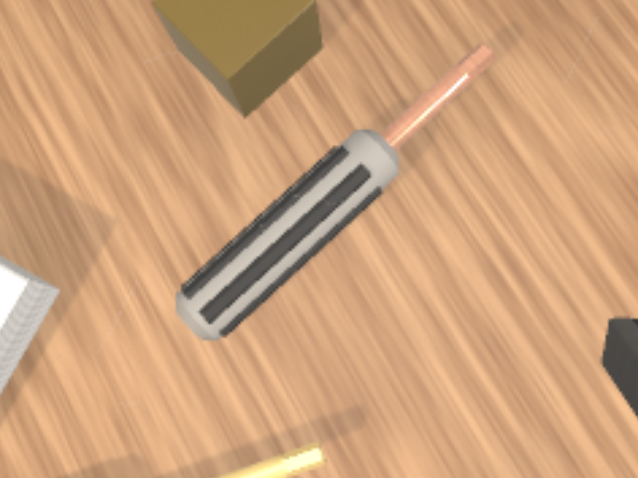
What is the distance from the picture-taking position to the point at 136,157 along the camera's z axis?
0.238 meters

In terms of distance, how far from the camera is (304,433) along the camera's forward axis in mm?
221

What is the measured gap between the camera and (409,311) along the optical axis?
22.5cm

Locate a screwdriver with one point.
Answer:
[309,214]

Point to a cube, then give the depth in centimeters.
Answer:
[241,20], 21.0 centimeters

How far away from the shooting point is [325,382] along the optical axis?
0.733 feet

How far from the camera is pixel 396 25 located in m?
0.241

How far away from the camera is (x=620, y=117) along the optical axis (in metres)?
0.232
